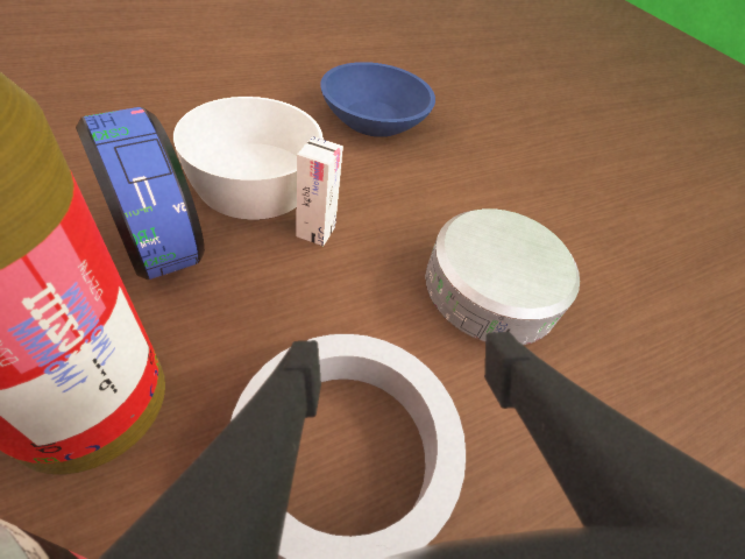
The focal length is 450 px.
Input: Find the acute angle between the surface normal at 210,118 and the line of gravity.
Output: 84 degrees
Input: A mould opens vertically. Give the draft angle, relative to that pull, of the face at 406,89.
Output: 35 degrees
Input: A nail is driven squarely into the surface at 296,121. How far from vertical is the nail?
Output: 85 degrees
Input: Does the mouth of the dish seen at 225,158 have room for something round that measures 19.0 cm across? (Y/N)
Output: N
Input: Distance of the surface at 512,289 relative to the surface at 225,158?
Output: 22.1 cm
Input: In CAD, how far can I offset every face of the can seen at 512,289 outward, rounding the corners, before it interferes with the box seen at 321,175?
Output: 6.7 cm
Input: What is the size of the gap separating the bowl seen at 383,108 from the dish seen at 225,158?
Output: 4.0 cm
